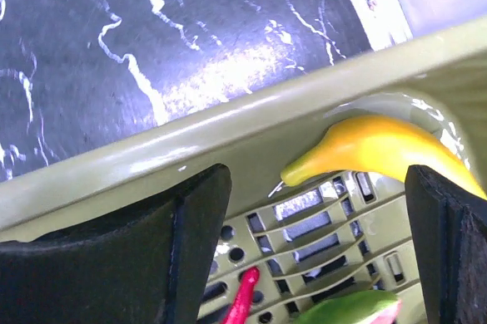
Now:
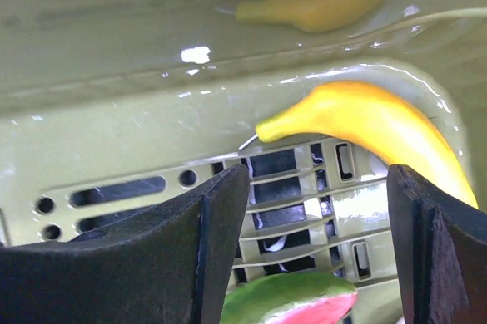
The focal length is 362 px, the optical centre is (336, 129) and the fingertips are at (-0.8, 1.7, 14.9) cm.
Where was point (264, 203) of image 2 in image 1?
[299, 239]
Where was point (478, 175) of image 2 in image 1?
[484, 175]
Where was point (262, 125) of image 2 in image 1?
[286, 171]
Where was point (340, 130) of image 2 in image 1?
[355, 162]
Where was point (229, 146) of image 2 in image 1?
[259, 196]
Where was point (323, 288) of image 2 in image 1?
[372, 306]
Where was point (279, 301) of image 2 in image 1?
out of view
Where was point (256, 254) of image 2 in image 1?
[302, 286]
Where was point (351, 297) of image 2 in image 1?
[396, 307]
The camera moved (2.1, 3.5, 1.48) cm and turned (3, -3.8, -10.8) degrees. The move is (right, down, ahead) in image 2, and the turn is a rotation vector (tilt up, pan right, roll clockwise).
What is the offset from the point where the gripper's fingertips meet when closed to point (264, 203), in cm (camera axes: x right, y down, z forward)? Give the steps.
Match in image 1: (299, 239)
Lens distortion: small
Without the rotation = (299, 239) rotated by (-3, 3.8, 10.8) degrees = (301, 252)
Disparity in y = 252 - 203 = 49 px
Pixels from centre = 252 - 129 = 123 px
Depth = (focal length * move down - pixels from centre * move ahead) / disparity = (362 * 3.5 - 123 * 1.48) / 49 = (1267 - 182.04) / 49 = 1084.96 / 49 = 22.1 cm
Right of the camera = (x - centre x) * depth / focal length = (264 - 336) * 22.1 / 362 = -4.4 cm
Down from the camera = (y - centre y) * depth / focal length = (203 - 129) * 22.1 / 362 = 4.5 cm
Offset = (right, down, depth) - fingertips = (-4.4, 4.5, 22.1) - (-0.8, 1.7, 14.9) = (-3.6, 2.8, 7.2) cm
Between the fingers? no
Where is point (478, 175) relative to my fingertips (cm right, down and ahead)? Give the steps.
Match in image 1: (484, 175)
Lens distortion: small
Without the rotation = (484, 175) rotated by (-3, 3.8, 10.8) degrees = (501, 226)
Disparity in y = 226 - 175 = 51 px
Pixels from centre = 226 - 129 = 97 px
Depth = (focal length * move down - pixels from centre * move ahead) / disparity = (362 * 3.5 - 97 * 1.48) / 51 = (1267 - 143.56) / 51 = 1123.44 / 51 = 22.0 cm
Right of the camera = (x - centre x) * depth / focal length = (478 - 336) * 22.0 / 362 = 8.6 cm
Down from the camera = (y - centre y) * depth / focal length = (175 - 129) * 22.0 / 362 = 2.8 cm
Offset = (right, down, depth) - fingertips = (8.6, 2.8, 22.0) - (-0.8, 1.7, 14.9) = (9.4, 1.1, 7.1) cm
Between the fingers? no
